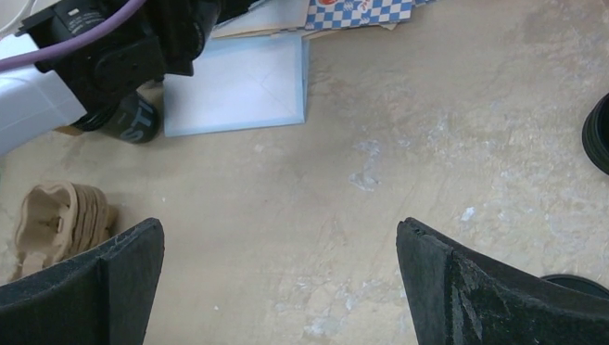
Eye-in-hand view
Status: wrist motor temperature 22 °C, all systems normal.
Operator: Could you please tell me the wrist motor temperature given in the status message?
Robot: The wrist motor temperature is 22 °C.
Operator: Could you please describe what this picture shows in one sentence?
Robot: Two dark gripper fingers reach over a worn, beige-grey surface with a tan stack of cup-like items, several dark round containers, some papers or flat items, and part of a white and black mechanical arm with a purple cable.
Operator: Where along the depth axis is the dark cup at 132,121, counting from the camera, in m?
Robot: 0.512 m
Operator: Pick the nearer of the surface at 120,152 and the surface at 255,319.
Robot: the surface at 255,319
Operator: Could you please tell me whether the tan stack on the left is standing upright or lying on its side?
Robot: The tan stack is lying on its side.
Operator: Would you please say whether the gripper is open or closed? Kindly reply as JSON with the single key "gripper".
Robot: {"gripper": "open"}
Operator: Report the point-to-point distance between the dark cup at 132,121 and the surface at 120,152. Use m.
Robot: 0.097 m
